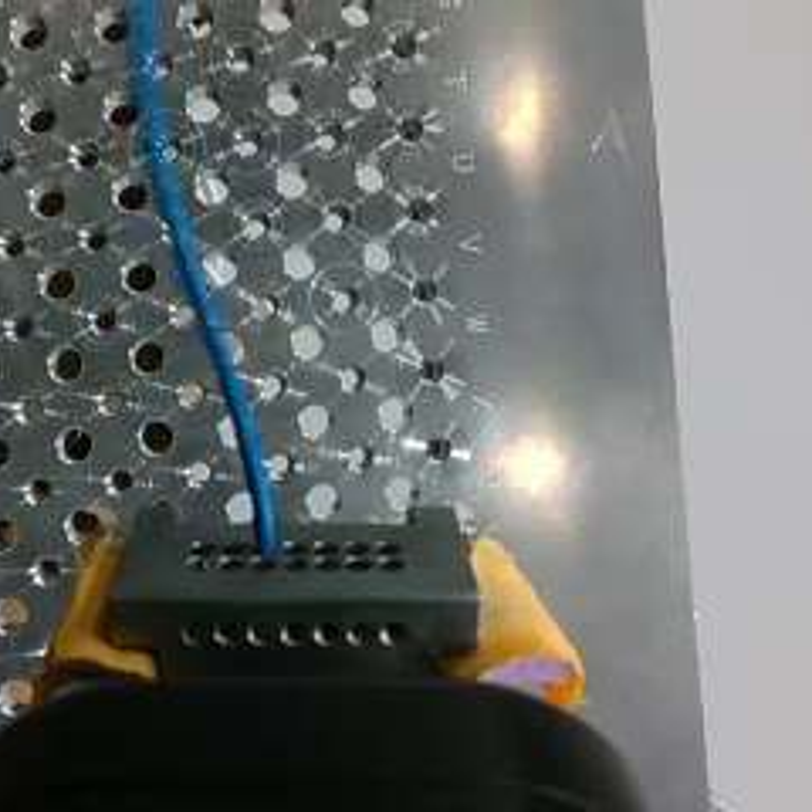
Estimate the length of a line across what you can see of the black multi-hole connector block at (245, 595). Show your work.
Real size ≈ 4.0 cm
Edges: (113, 597), (475, 592)
Apparent size = sqrt((475 - 113)^2 + (597 - 592)^2) = 362 px
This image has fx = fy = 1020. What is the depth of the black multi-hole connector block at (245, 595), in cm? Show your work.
Depth = focal length * real size / apparent size = 1020 * 4.0 / 362 = 11.3 cm
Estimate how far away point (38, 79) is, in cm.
24.6
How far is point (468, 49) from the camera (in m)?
0.253
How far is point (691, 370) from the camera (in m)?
0.261
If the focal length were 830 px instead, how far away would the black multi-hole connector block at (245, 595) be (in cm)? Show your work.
Depth = focal length * real size / apparent size = 830 * 4.0 / 362 = 9.2 cm
